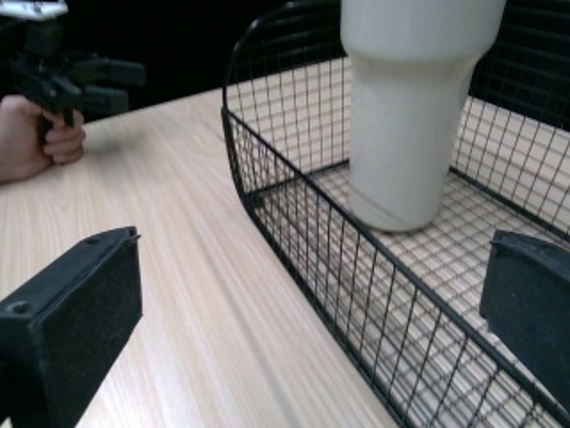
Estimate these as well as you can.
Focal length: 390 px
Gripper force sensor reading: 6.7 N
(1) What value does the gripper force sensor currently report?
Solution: The gripper force sensor reports 6.7 N.
(2) the depth at the tumbler at <410, 107>?
Solution: Roughly 25.2 cm
(3) Straight-line distance, the point at <40, 43> to the tumbler at <410, 107>?
Solution: Roughly 37.1 cm
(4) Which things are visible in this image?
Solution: Tumbler, wire basket, wooden table, gripper jaws, hand, black device
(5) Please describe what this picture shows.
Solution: A pale tumbler stands in a black wire basket on a light wooden table, with gripper jaws in the foreground and a hand holding a black device in the background.
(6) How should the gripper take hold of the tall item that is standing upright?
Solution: It should grasp the narrower lower body gently from both sides and keep it upright while lifting.
(7) By what amount is the point at <177, 129> deeper than the point at <202, 252>?
Solution: Roughly 19.7 cm
(8) How far is the point at <177, 220> from where the picture was taken?
Solution: Roughly 36.7 cm
